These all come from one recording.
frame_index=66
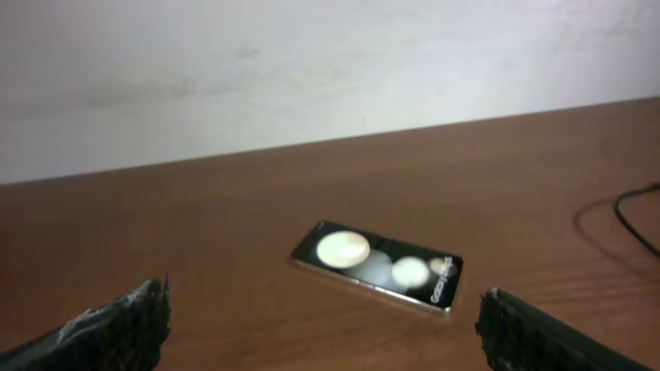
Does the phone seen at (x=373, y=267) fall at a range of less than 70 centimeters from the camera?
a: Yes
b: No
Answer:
a
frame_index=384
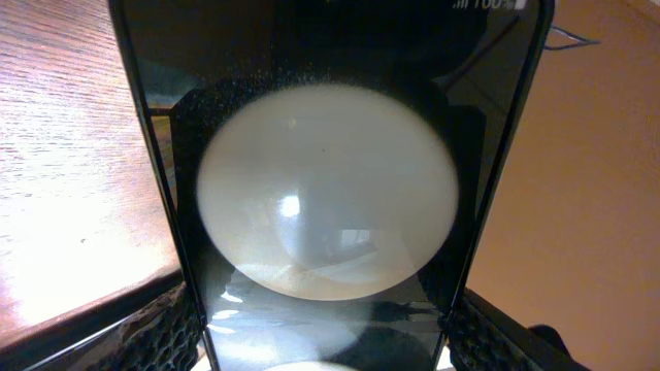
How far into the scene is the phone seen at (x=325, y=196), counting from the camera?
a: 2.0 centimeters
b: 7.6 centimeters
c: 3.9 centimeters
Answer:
b
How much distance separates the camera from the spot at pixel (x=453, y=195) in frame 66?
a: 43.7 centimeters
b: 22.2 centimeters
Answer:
a
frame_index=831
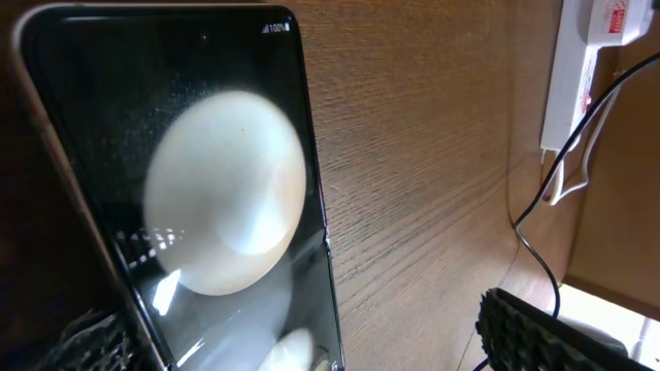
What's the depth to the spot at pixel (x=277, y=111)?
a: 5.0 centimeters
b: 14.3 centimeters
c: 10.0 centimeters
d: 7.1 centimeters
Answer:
c
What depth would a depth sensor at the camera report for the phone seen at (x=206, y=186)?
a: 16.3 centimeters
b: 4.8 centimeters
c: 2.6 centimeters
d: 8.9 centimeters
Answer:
d
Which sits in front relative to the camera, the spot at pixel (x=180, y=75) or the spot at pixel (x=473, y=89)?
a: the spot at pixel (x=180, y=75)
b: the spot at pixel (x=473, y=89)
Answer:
a
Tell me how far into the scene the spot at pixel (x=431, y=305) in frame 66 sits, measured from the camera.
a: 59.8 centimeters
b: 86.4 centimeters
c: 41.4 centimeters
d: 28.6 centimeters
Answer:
d
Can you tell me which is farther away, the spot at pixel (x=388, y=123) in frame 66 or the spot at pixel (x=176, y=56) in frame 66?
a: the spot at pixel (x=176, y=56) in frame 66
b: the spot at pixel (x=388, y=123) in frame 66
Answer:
b
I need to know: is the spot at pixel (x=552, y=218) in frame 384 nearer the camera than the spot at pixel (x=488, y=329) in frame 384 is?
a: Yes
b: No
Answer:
b
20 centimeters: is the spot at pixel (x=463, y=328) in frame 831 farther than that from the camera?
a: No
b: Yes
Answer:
b
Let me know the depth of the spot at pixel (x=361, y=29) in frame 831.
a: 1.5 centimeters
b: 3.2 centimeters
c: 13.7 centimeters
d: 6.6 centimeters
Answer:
c
